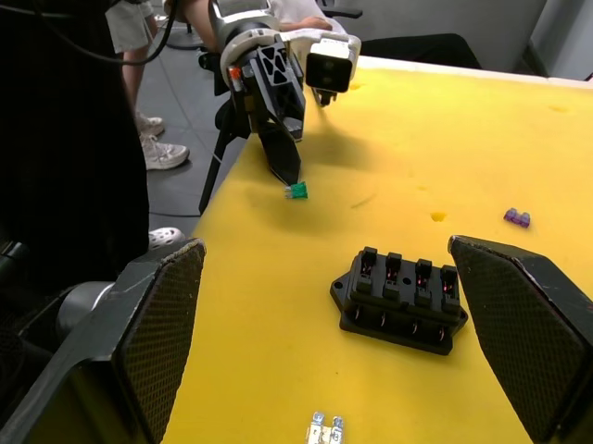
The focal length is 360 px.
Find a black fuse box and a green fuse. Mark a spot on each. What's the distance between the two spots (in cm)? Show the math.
Black fuse box: pixel (394, 300), depth ≈ 20.2 cm
Green fuse: pixel (295, 191), depth ≈ 30.5 cm
Gap across the image ≈ 8.9 cm
Depth gap = 30.5 − 20.2 = 10.3 cm
Total distance = √(gap across the image² + depth gap²) = √(8.9² + 10.3²) = 13.6 cm
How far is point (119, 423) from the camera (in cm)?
6.1
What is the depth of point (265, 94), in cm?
27.4
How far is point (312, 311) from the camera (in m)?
0.225
